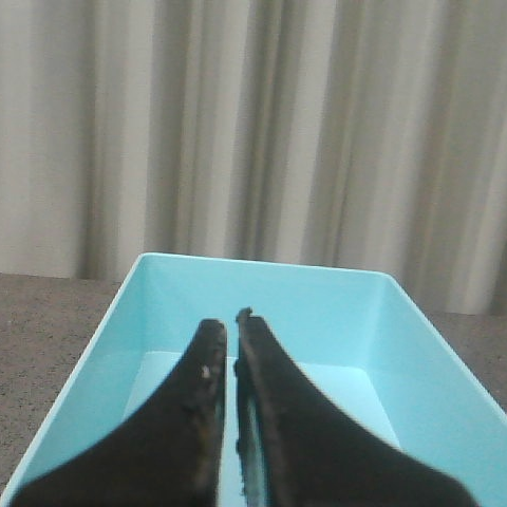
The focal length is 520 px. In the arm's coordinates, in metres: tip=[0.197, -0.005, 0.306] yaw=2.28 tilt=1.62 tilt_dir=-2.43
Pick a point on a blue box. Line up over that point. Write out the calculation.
Blue box: pixel (156, 317)
Spot straight below the gripper: below the image
Offset right in the image ≈ -0.039 m
Offset up in the image ≈ 0.354 m
Image right, in the arm's axes = (cos(yaw), sin(yaw)) = (cos(2.28), sin(2.28)) = (-0.651, 0.759)
Image up, in the arm's axes = (-sin(yaw), cos(yaw)) = (-0.759, -0.651)
Move = offset right * image right + offset up * image up = -0.039 * (-0.651, 0.759) + 0.354 * (-0.759, -0.651) = (-0.243, -0.260) m
New position = tip + move = (0.197, -0.005) + (-0.243, -0.260) = (-0.046, -0.265) m
Distance to move = sqrt((-0.243)^2 + (-0.260)^2) = 0.356 m
Lined up already (within 0.02 m)? 0.356 >= 0.02, so no
